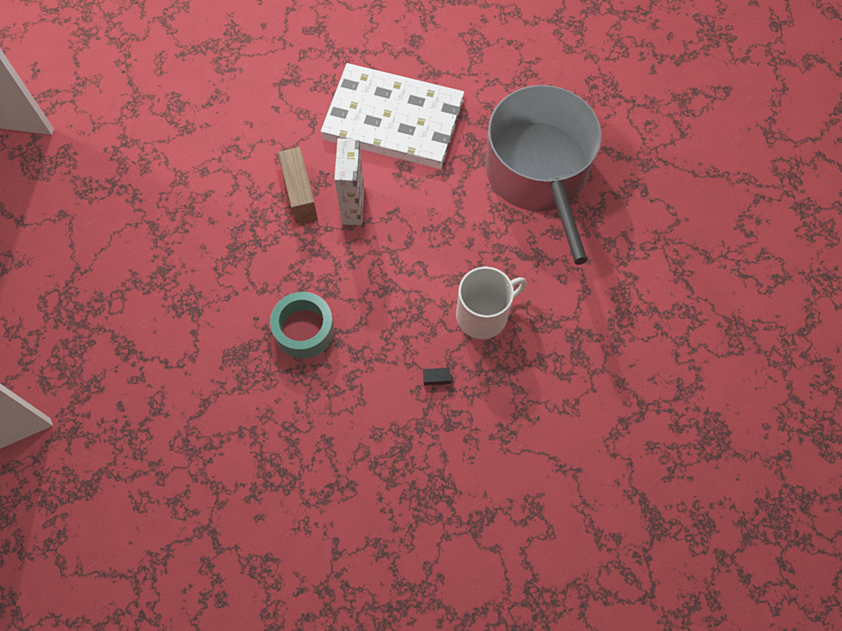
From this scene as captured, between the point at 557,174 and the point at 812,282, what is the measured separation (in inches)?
19.63

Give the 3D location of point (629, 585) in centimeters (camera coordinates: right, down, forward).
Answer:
(32.9, 42.6, 141.4)

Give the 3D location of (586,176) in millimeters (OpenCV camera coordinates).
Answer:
(298, -251, 1615)

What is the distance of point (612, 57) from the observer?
1.787 m

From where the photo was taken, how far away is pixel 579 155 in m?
1.697

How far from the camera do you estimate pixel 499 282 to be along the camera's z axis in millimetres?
1530

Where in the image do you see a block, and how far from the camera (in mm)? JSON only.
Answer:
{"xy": [436, 376], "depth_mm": 1518}

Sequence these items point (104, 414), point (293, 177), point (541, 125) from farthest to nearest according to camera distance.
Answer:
point (541, 125), point (293, 177), point (104, 414)

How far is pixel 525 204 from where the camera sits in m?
1.641

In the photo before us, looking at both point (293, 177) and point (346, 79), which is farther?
point (346, 79)

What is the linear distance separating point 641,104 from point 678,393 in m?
0.586

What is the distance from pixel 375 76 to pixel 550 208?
0.428 m

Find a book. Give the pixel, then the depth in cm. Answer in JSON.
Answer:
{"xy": [393, 115], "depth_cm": 170.0}

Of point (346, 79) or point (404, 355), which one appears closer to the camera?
point (404, 355)

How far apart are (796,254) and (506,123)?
0.581 m

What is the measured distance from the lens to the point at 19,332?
61.53 inches

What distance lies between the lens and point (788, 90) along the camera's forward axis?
1.760 meters

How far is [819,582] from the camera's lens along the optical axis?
141.7cm

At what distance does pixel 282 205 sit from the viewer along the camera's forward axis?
1659 millimetres
